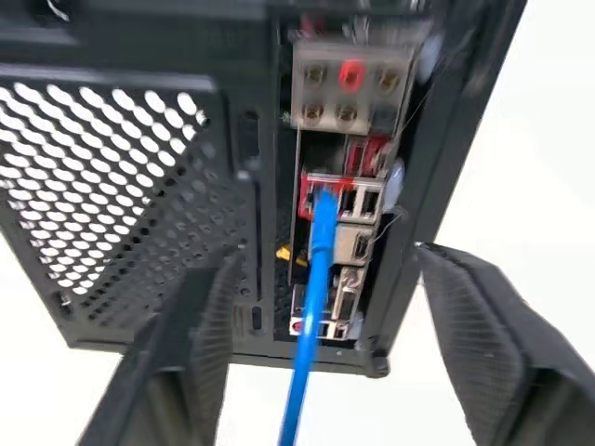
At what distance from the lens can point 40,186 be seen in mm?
148

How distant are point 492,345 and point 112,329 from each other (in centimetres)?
20.3

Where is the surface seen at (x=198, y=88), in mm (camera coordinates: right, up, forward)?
(-31, 44, 120)

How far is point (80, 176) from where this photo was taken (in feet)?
0.473

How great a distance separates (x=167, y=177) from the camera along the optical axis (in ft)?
0.471

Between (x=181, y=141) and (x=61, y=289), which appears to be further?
(x=61, y=289)

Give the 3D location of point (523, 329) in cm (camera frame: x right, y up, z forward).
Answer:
(4.1, -1.9, 6.4)

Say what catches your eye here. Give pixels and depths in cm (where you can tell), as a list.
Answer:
- blue ethernet cable (314, 307)
- port (347, 201): 14.6 cm

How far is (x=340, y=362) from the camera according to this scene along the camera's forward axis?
22.2 centimetres

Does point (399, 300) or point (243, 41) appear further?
point (399, 300)

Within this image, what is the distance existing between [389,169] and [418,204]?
0.067 feet

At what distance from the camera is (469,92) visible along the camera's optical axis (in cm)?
11.5

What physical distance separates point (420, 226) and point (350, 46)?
0.077 m

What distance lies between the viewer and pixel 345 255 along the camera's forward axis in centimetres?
16.6

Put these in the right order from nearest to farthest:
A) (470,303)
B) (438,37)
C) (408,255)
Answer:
1. (470,303)
2. (438,37)
3. (408,255)

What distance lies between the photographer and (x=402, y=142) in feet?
0.425

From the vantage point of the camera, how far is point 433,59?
110 mm

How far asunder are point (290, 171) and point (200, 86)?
43 millimetres
